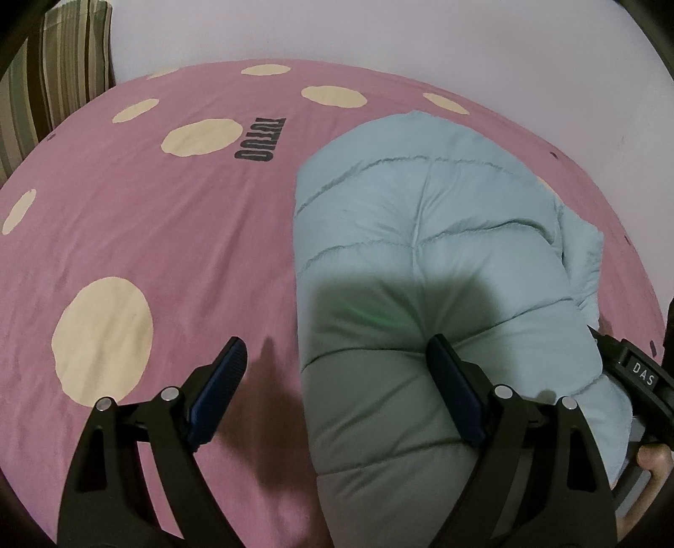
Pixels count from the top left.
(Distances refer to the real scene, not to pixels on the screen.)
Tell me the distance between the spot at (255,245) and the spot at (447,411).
157 millimetres
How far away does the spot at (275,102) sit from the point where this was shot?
318 millimetres
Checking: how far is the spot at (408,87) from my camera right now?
447 millimetres
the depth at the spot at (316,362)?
106 millimetres
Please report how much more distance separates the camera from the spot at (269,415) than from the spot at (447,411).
37 millimetres
